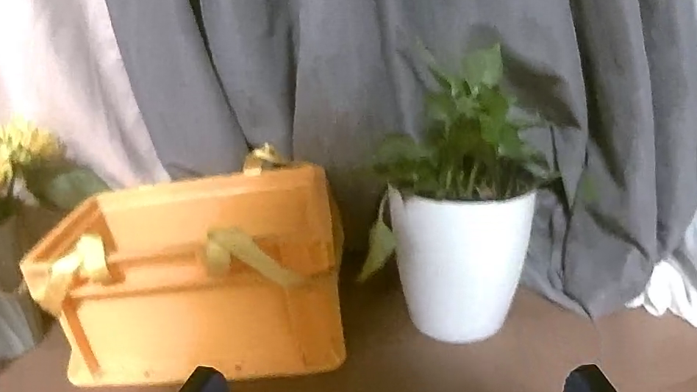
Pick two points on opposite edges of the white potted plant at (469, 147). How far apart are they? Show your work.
Real size ≈ 28.5 cm
Endpoints: (414, 323), (500, 49)
Size in pixels = √((500 - 414)² + (323 - 49)²) = 287 px
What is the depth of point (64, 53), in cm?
39.1
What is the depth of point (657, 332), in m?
0.43
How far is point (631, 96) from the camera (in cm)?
35.1
